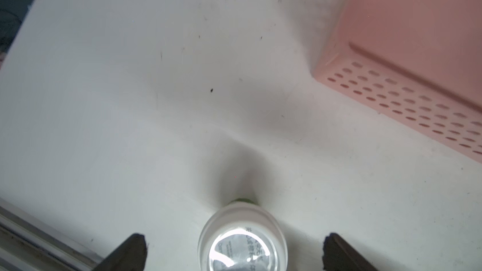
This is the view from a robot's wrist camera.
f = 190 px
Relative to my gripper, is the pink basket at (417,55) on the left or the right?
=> Right
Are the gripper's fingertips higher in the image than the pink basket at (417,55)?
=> No
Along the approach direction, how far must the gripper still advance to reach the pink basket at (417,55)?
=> 17.1 centimetres
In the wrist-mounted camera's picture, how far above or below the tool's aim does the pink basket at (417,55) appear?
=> 6.0 centimetres up
